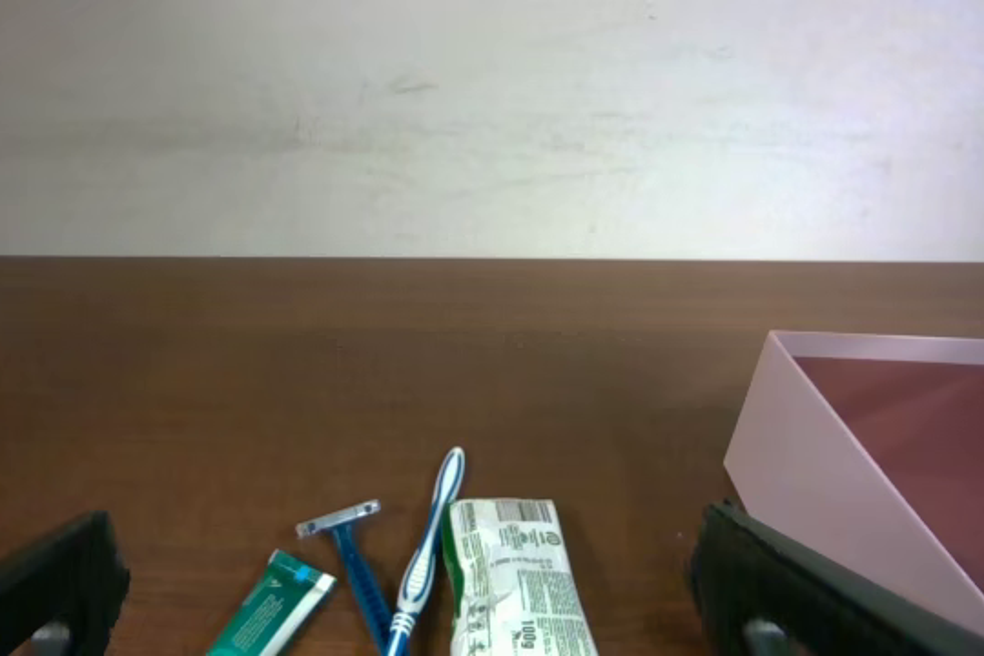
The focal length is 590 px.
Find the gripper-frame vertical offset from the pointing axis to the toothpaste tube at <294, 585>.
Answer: Down 0.157 m
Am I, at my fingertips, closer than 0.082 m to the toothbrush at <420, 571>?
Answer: No
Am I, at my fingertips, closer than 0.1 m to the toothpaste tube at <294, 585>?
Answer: No
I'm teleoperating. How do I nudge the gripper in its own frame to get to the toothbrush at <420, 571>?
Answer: Right 0.004 m, down 0.153 m and forward 0.129 m
